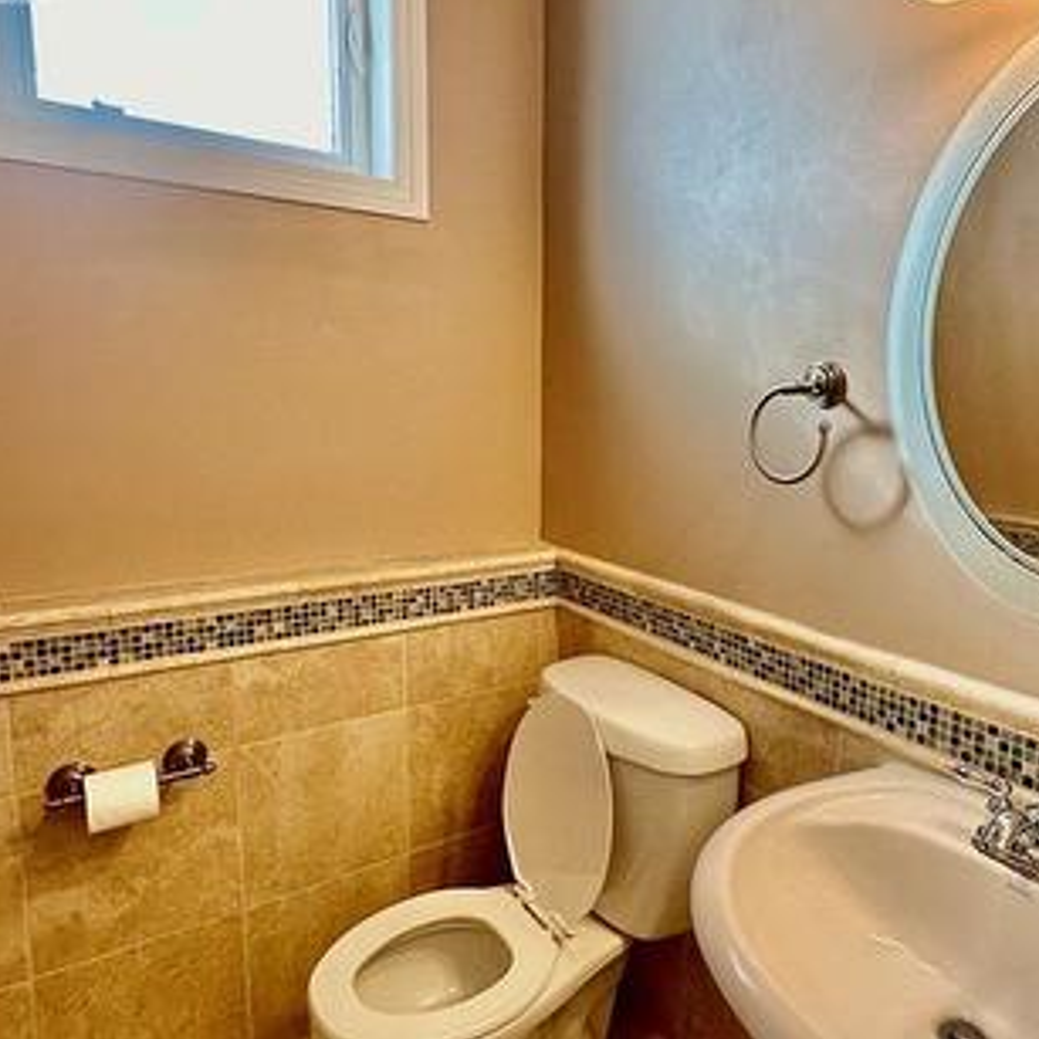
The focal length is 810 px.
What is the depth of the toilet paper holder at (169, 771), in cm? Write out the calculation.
Opposite edges: (42, 793), (212, 756)
Real size ≈ 29.8 cm
Size in the image = √((212 - 42)² + (793 - 756)²) = 174 px
Depth = focal length · real size / size in the image = 810 · 29.8 / 174 = 138.7 cm
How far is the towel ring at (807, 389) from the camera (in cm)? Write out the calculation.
Opposite edges: (828, 361), (771, 484)
Real size ≈ 20.2 cm
Size in the image = √((828 - 771)² + (484 - 361)²) = 136 px
Depth = focal length · real size / size in the image = 810 · 20.2 / 136 = 120.3 cm
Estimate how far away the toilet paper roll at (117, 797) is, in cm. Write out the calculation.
Opposite edges: (83, 806), (160, 790)
Real size ≈ 12.7 cm
Size in the image = √((160 - 83)² + (806 - 790)²) = 79 px
Depth = focal length · real size / size in the image = 810 · 12.7 / 79 = 130.2 cm
